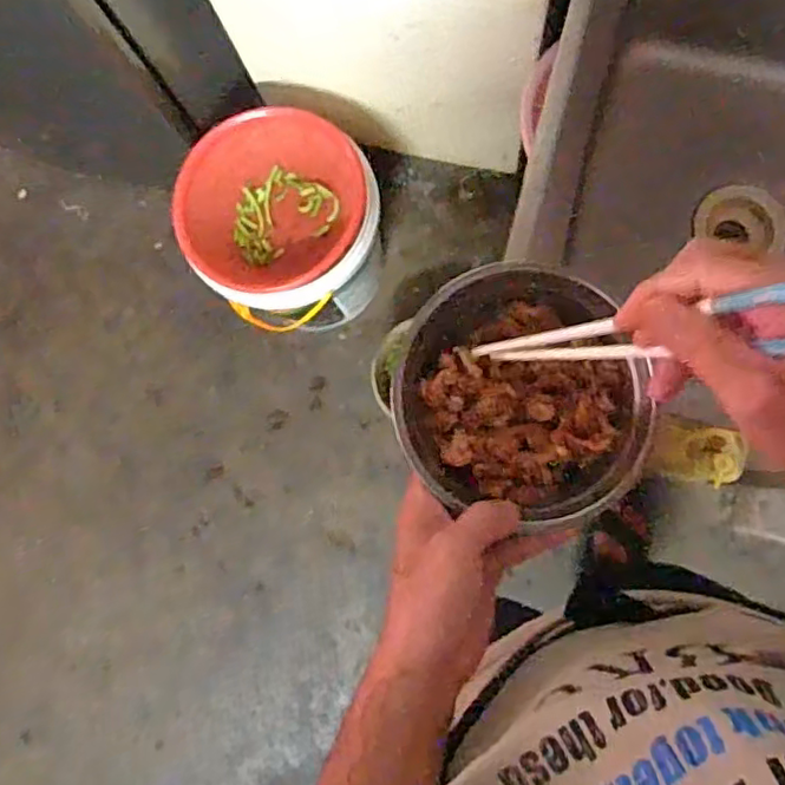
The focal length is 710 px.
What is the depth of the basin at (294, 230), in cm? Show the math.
Endpoints: (171, 199), (369, 199)
Real span ≈ 33.3 cm
Span in the image = 369 - 171 = 198 px
Distance = focal length * real span / span in the image = 710 * 33.3 / 198 = 119.4 cm
